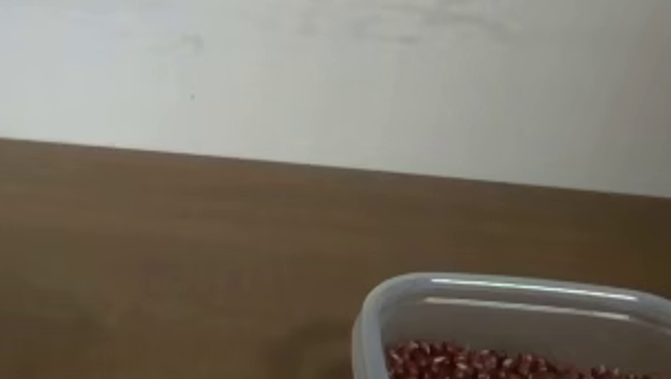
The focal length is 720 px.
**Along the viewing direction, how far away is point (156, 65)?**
That's 23.1 inches.

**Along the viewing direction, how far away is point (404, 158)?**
That's 24.9 inches.

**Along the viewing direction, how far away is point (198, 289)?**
That's 17.2 inches.

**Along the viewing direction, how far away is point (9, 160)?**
That's 22.5 inches.

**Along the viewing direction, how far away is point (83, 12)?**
That's 22.3 inches.

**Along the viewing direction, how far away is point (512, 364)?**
That's 13.4 inches.

